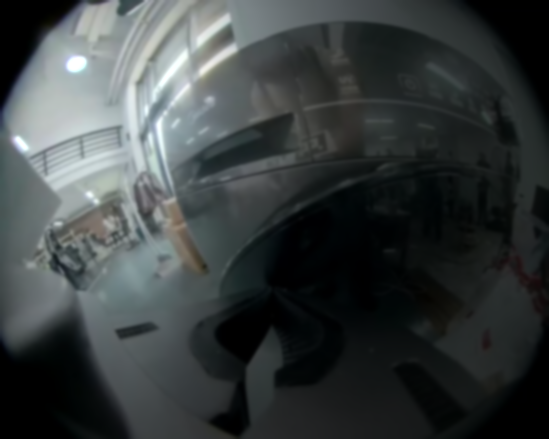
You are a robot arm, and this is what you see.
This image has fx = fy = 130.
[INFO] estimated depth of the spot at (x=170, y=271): 1157 mm
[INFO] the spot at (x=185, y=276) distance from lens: 1064 mm
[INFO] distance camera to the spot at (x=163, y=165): 2223 mm
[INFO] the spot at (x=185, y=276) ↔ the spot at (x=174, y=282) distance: 130 mm
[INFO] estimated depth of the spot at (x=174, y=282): 1005 mm
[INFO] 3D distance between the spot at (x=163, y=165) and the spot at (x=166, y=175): 254 mm
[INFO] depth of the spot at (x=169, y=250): 1621 mm
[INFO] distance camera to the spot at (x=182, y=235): 910 mm
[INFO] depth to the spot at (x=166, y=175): 2300 mm
